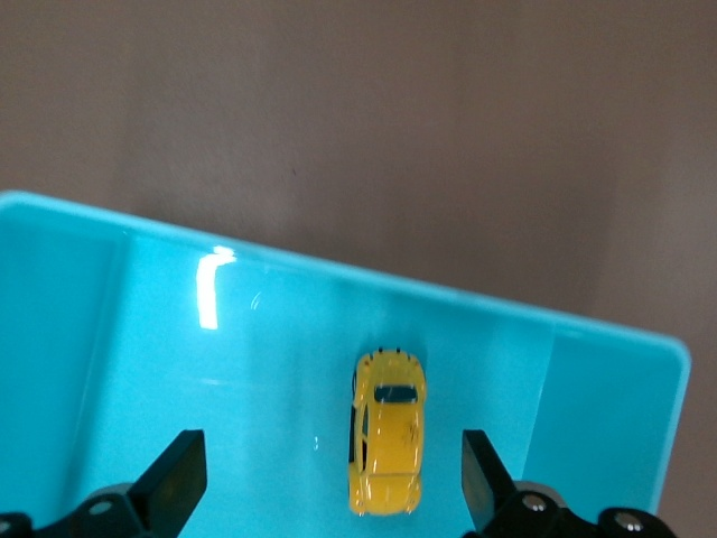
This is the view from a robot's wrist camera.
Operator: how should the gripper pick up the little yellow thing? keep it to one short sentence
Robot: close the fingers gently on its two long sides and lift it straight up so it doesn't roll or get scratched.
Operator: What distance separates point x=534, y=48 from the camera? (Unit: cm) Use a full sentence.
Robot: The distance from the camera to point x=534, y=48 comes out to 29.0 cm.
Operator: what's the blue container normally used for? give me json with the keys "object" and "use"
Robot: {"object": "blue container", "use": "holding or storing small items"}
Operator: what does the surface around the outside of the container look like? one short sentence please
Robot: it's a plain, smooth brown surface.
